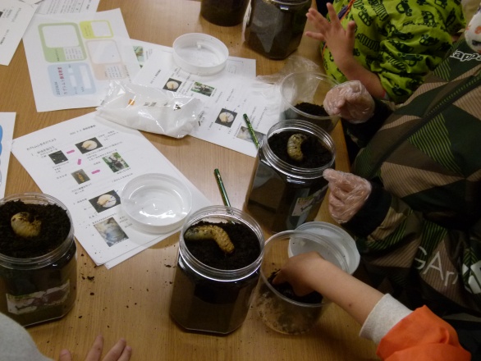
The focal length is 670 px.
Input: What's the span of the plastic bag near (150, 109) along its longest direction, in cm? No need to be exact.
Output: ~15 cm
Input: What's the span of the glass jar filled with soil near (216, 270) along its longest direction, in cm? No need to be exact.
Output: ~15 cm
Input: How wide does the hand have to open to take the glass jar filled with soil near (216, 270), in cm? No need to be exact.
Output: ~10 cm
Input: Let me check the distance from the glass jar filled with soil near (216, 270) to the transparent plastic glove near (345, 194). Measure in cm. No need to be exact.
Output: ~23 cm
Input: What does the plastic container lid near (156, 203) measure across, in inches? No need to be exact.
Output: ~4 in
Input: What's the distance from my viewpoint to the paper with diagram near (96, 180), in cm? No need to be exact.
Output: ~96 cm
